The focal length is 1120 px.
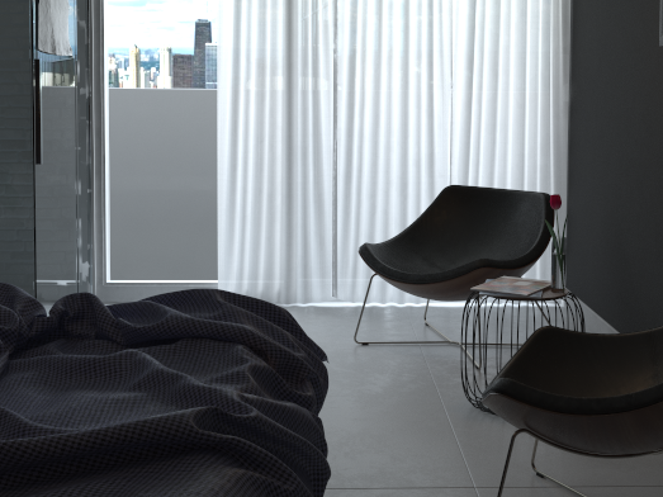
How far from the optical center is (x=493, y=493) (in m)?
3.30

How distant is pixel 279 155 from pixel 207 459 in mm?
3954

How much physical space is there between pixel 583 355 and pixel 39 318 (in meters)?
1.56

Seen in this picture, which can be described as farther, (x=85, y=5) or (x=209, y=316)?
(x=85, y=5)

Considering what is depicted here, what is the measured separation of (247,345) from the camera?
263 centimetres

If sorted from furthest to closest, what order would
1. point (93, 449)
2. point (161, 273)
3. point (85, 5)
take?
point (161, 273) → point (85, 5) → point (93, 449)

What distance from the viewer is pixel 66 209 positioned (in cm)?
535

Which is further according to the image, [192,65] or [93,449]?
[192,65]

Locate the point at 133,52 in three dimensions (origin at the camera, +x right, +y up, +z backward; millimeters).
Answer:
(-1041, 1033, -5879)

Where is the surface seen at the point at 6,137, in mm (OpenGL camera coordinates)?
(-1349, 464, -4690)

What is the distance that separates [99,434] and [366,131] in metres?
4.04

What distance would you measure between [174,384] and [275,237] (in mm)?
3574

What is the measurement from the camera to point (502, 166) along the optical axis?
5.86 meters

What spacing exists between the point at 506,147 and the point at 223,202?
151 cm

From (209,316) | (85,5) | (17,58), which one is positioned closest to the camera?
(209,316)

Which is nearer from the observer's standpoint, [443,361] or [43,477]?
[43,477]

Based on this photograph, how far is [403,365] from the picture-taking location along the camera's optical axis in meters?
4.74

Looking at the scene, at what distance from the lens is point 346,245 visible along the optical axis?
5.90 meters

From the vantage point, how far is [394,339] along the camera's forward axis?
5.22 meters

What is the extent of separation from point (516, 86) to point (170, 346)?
143 inches

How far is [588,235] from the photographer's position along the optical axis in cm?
545

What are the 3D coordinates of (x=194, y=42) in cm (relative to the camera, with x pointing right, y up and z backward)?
(-72, 109, -587)

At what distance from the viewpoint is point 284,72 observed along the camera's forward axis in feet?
19.0
